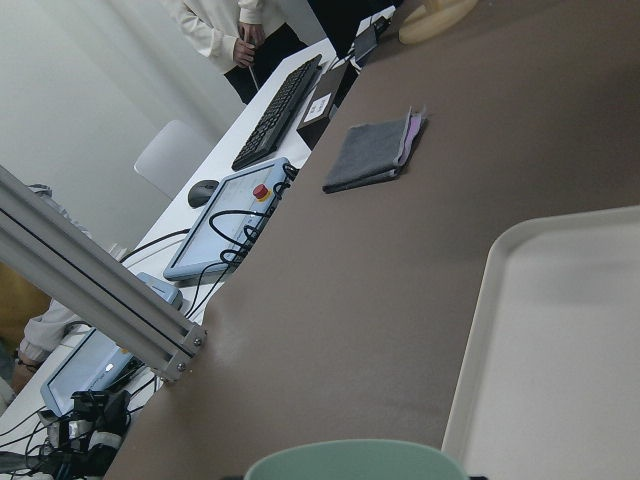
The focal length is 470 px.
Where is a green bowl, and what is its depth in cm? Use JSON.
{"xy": [341, 459], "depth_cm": 18.3}
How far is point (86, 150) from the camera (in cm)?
227.3
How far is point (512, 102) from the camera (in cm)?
52.6
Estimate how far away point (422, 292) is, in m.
0.41
